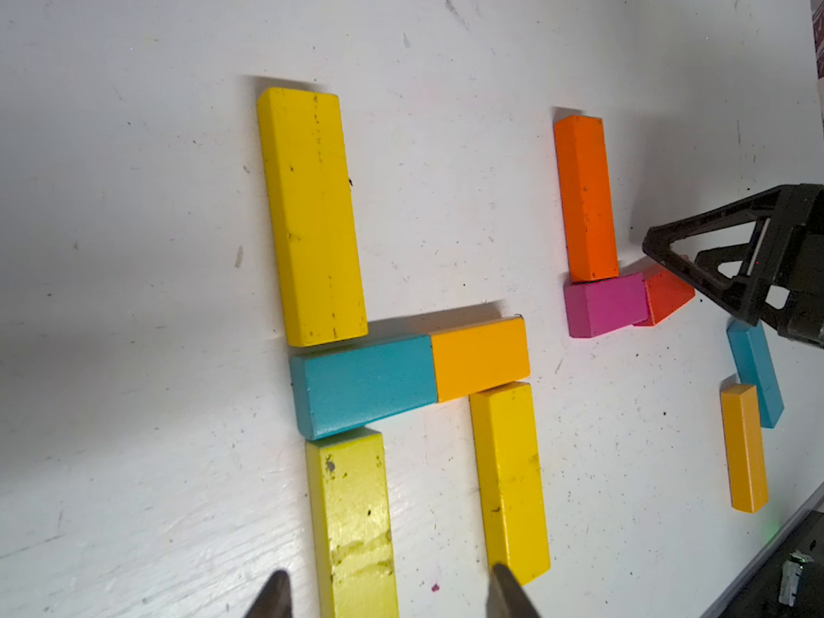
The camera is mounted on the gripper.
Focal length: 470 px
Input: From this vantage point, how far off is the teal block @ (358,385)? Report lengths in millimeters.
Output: Roughly 186 mm.
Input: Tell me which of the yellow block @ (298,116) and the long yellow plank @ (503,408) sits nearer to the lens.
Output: It looks like the yellow block is nearer.
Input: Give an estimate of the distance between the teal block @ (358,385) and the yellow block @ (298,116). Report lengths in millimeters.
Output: The distance is about 99 mm.
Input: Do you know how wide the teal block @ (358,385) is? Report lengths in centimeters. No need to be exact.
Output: 3 cm wide.
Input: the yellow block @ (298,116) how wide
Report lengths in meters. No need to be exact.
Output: Just about 0.03 m.
